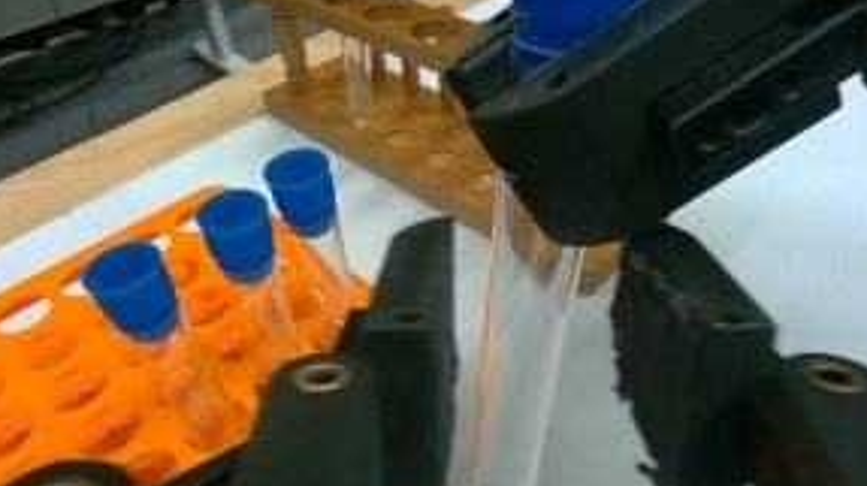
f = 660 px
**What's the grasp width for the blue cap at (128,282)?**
about 1.5 cm

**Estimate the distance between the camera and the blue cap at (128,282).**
about 13.8 cm

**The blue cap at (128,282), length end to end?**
about 2.2 cm

